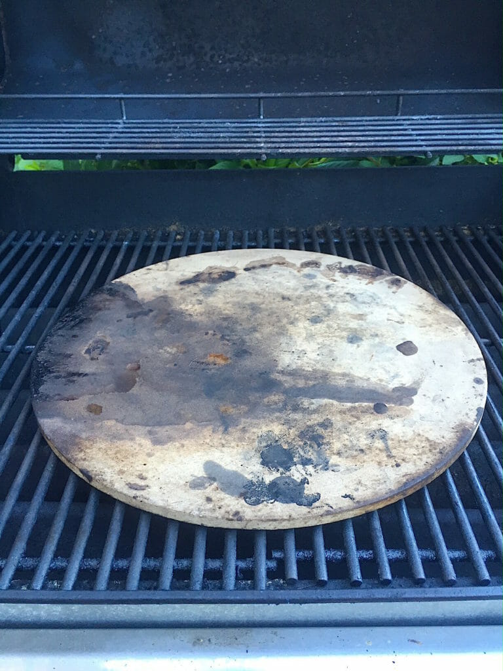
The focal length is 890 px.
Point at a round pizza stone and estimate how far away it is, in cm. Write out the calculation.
Pixel: (259, 387)
Edge pixels: (35, 390), (484, 387)
Apparent span = √((484 − 35)² + (390 − 387)²) = 449 px
Real span ≈ 37.5 cm
Depth = focal length × real span ÷ apparent span = 890 × 37.5 ÷ 449 = 74.3 cm
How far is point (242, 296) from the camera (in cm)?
86.3
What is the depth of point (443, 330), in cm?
80.0
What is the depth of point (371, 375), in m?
0.750
